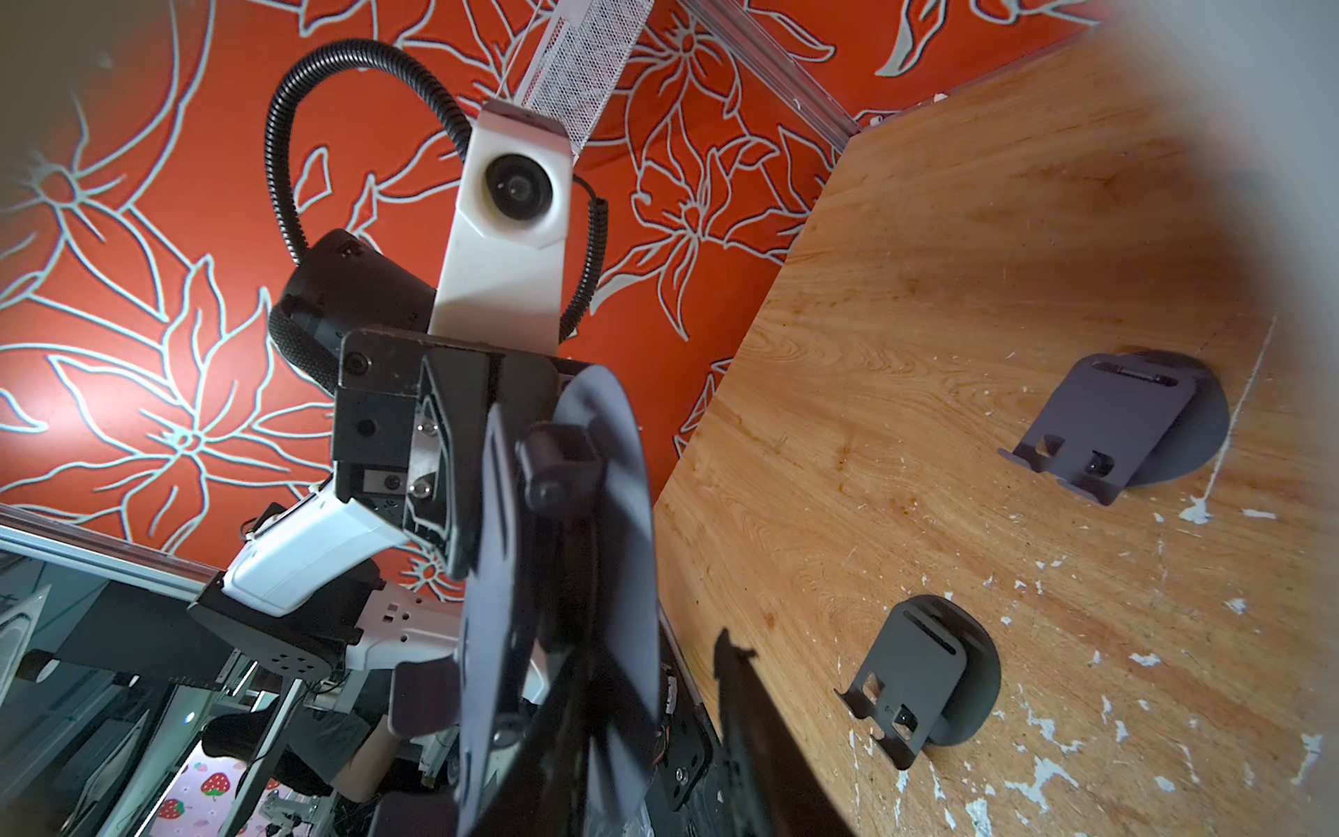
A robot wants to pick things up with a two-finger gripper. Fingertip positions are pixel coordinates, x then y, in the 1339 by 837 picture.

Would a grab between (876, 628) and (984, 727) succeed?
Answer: Yes

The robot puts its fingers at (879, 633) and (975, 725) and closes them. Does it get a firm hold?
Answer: Yes

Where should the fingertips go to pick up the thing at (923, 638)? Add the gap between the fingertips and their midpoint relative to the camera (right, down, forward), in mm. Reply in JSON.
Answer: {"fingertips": [[876, 631], [982, 725]], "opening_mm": 86, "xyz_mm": [183, 169, 320]}

